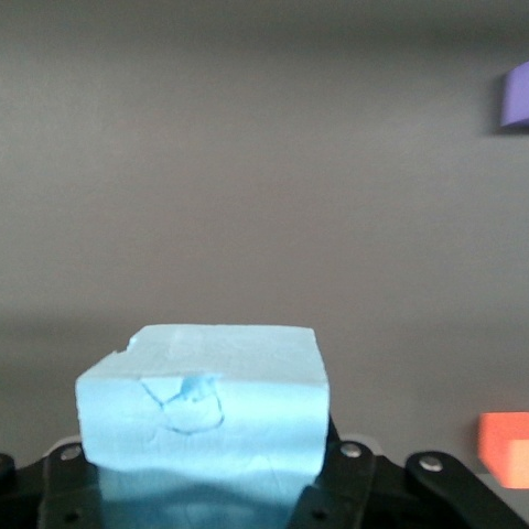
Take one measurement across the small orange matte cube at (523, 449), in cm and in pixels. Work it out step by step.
Physical span ≈ 8.8 cm
Opposite edges: (523, 412), (523, 489)
Span in pixels = 489 − 412 = 77 px
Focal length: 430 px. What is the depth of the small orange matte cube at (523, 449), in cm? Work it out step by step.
Depth = focal length × physical span / span in pixels = 430 × 8.8 / 77 = 49.1 cm
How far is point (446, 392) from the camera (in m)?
0.536
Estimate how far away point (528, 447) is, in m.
0.482
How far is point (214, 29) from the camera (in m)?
0.483
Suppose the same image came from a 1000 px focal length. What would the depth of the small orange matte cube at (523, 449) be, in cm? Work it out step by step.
Depth = focal length × physical span / span in pixels = 1000 × 8.8 / 77 = 114.3 cm
